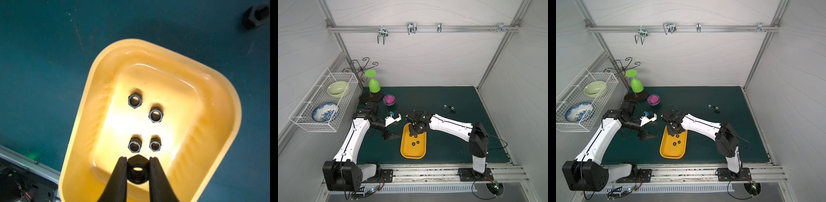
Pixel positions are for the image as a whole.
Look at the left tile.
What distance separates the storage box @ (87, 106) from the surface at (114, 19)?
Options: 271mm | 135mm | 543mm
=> 135mm
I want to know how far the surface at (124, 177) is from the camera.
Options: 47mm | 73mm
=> 73mm
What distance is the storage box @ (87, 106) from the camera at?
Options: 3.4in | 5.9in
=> 5.9in
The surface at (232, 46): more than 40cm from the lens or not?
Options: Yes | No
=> No
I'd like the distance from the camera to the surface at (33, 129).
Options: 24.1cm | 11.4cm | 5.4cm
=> 24.1cm
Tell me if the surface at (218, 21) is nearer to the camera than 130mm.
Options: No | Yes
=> No
